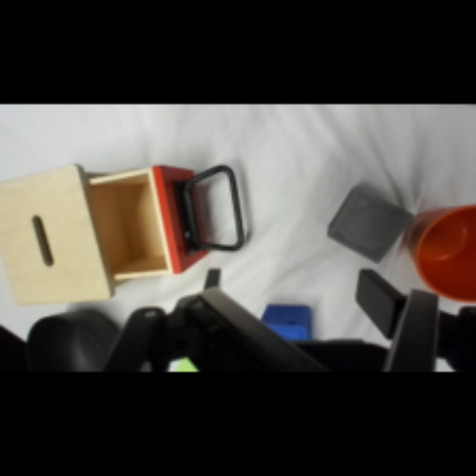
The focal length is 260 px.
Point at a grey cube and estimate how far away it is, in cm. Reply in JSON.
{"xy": [366, 224], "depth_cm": 26.6}
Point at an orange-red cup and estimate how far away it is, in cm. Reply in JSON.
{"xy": [443, 243], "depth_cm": 28.2}
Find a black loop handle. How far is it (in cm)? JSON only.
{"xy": [222, 168], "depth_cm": 31.3}
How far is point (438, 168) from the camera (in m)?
0.264
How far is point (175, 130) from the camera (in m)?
0.341
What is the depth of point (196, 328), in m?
0.102
